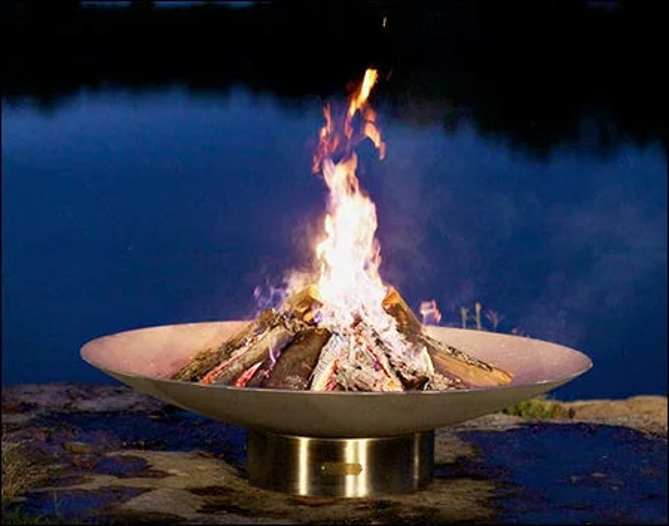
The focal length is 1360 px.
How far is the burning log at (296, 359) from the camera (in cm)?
465.2
